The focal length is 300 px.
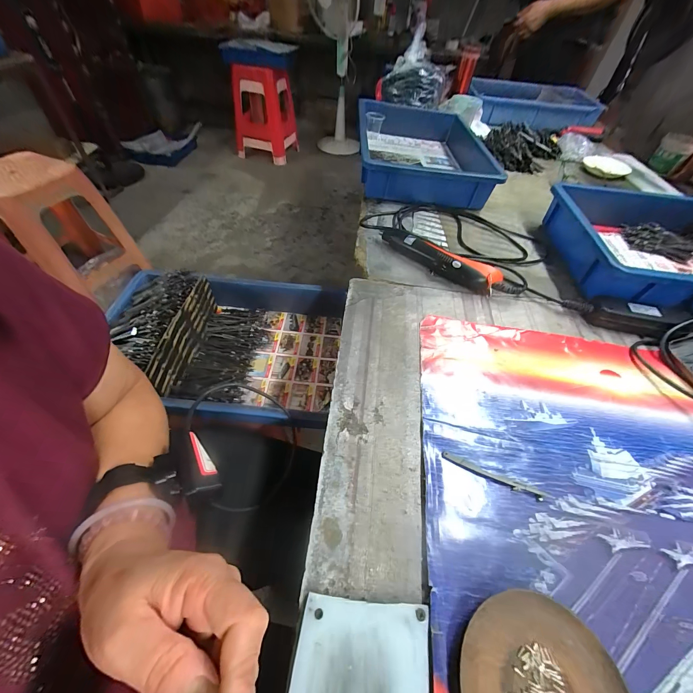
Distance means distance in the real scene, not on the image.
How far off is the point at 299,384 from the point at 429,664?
0.406m

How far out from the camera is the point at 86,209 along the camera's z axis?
54.24 inches

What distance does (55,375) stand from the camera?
21.4cm

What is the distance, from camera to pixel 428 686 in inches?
8.10

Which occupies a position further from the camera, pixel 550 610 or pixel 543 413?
pixel 543 413

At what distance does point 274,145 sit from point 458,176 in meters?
2.322

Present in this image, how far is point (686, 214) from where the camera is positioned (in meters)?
0.580

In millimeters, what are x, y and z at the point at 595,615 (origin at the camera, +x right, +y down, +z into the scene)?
(197, 212, 240)

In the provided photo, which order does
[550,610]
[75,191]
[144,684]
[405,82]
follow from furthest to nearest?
[75,191]
[405,82]
[550,610]
[144,684]

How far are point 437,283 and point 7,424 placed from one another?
486mm

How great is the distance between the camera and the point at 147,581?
0.547ft

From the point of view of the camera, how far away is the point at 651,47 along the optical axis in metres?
1.396

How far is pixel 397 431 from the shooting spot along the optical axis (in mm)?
326

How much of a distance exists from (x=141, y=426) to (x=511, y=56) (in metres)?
1.952

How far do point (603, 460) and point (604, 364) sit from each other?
0.483 feet

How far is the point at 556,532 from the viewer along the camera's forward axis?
276mm

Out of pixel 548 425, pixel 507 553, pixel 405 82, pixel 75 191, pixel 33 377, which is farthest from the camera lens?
pixel 75 191

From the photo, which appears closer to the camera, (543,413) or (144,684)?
(144,684)

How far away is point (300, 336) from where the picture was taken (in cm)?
62.6

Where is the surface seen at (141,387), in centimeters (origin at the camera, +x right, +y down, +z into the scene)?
(-22.3, 4.4, 33.1)

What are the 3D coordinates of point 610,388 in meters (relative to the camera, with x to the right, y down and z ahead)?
(0.333, 0.053, 0.383)

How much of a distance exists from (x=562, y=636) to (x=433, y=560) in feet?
0.325
